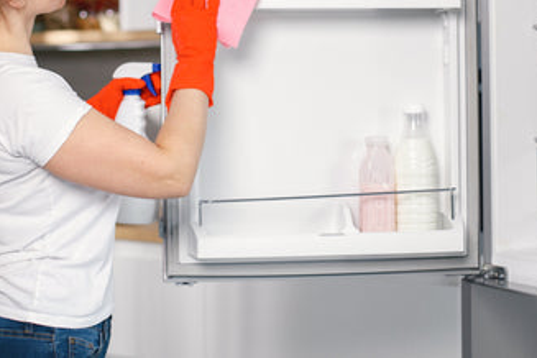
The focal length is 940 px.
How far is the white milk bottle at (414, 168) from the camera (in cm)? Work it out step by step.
Endpoints: (415, 106), (418, 230)
Actual size: about 19.8 cm
Size in the image = sqrt((418 - 415)^2 + (230 - 106)^2) = 124 px
Distance = focal length * actual size / size in the image = 940 * 19.8 / 124 = 150.1 cm
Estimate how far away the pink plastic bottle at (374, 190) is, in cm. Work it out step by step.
Endpoints: (377, 135), (377, 232)
Actual size: about 15.5 cm
Size in the image = 232 - 135 = 97 px
Distance = focal length * actual size / size in the image = 940 * 15.5 / 97 = 150.2 cm
